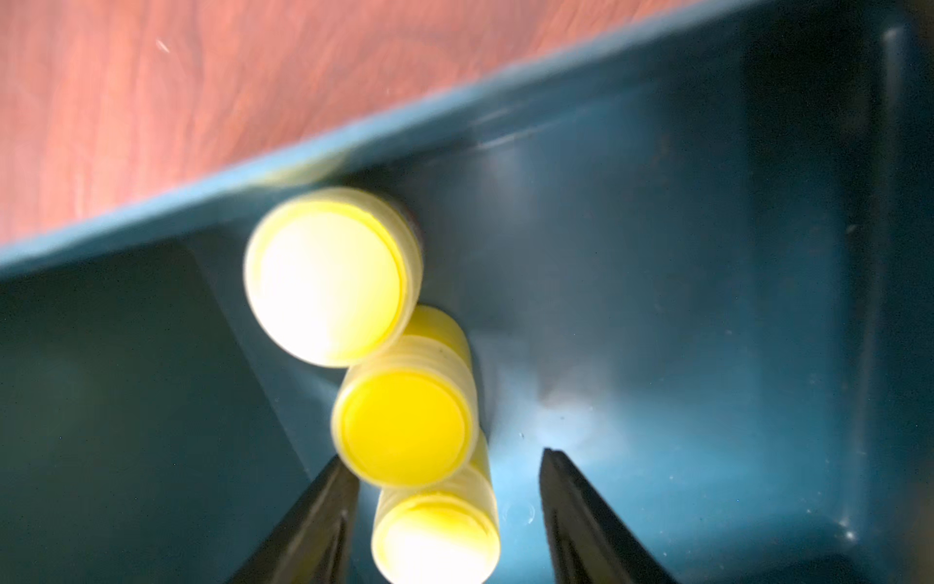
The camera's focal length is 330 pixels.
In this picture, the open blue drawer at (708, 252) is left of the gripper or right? right
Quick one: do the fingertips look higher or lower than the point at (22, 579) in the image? higher
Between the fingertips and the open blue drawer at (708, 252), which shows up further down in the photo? the fingertips
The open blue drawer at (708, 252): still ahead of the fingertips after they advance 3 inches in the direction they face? no
